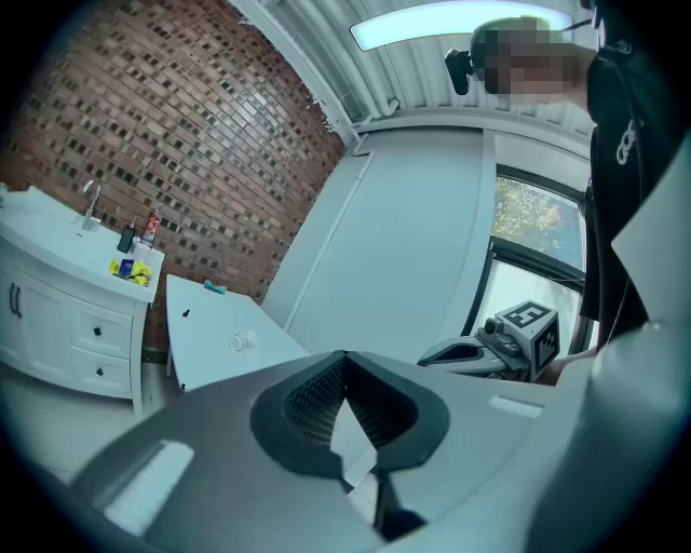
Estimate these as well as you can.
**Question:** What distance separates pixel (x=495, y=231) from the camera? Answer in cm.
**Answer:** 74.6 cm

**Question:** Range to pixel (x=256, y=281)? Answer in cm.
**Answer:** 126.7 cm

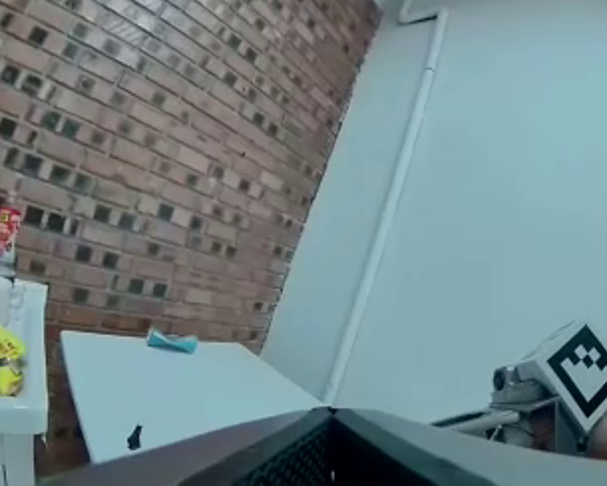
**Question:** What distance separates pixel (x=401, y=371) from the camera? Answer in cm.
**Answer:** 86.0 cm

**Question:** Range to pixel (x=291, y=34)? Answer in cm.
**Answer:** 107.0 cm

